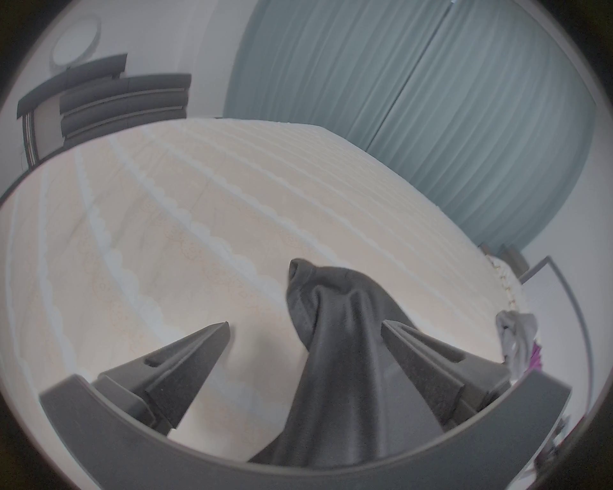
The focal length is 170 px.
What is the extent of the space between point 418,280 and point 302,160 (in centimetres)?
33.1

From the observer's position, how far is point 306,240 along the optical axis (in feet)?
0.611

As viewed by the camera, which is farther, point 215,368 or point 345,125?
point 345,125

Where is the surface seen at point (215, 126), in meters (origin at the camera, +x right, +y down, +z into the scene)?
(-0.233, -0.304, 0.334)

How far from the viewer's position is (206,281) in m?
0.114

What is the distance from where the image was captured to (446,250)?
1.282 ft

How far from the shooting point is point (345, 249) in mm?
202

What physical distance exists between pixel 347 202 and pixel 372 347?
0.240 metres

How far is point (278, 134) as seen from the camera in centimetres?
44.5

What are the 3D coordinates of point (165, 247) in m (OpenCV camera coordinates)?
(-0.119, 0.002, 0.114)

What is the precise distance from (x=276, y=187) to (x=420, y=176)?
129.2cm

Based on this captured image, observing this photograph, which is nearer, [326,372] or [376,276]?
[326,372]

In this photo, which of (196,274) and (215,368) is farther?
(196,274)

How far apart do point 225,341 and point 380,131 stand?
1418 millimetres

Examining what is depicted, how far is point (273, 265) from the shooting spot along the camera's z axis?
14.8 cm

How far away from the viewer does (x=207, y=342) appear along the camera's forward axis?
0.228 ft

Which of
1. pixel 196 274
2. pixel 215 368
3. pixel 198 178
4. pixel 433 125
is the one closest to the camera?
pixel 215 368

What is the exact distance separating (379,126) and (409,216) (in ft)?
3.327

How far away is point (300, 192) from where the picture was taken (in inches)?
9.84

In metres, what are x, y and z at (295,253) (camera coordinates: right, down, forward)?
(-0.010, 0.009, 0.167)

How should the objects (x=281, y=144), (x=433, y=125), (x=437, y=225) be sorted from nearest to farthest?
(x=281, y=144), (x=437, y=225), (x=433, y=125)

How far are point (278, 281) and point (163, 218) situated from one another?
12.9 centimetres

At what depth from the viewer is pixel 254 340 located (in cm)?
10.3
